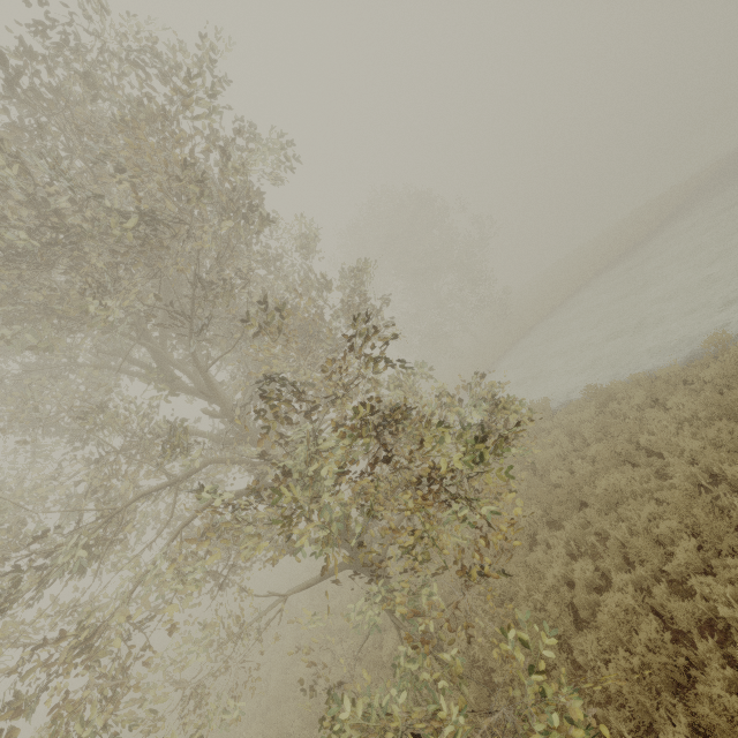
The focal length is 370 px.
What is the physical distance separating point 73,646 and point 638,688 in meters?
7.74

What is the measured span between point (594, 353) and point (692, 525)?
1195 cm

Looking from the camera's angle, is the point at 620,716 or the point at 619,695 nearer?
the point at 620,716

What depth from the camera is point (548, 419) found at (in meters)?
14.1

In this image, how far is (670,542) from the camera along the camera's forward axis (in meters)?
6.69

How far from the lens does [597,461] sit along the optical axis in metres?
10.1

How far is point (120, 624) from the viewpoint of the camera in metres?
5.51

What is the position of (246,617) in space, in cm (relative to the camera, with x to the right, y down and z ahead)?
(-614, 1243, 1845)

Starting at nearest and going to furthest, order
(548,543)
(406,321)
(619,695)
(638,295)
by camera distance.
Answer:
(619,695) → (548,543) → (638,295) → (406,321)

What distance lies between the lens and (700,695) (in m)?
4.64

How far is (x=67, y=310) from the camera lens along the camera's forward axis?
543 centimetres

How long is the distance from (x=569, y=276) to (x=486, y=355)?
455 inches

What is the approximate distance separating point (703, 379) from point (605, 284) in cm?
1721

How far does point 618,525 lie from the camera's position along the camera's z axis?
7785 millimetres

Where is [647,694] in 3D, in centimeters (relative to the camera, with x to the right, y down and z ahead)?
(368, 430, 487)

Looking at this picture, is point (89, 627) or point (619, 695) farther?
point (619, 695)

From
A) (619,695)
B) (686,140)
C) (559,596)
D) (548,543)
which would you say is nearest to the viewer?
(619,695)

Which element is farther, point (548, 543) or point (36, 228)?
point (548, 543)

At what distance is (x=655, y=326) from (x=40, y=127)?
61.7 ft

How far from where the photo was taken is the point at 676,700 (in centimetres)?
487
